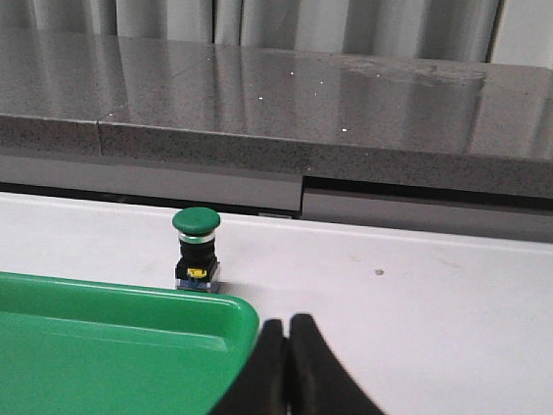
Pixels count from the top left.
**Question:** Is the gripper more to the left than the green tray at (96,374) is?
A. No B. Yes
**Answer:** A

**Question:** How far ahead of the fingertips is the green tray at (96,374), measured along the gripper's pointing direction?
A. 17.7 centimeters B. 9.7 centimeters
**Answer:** A

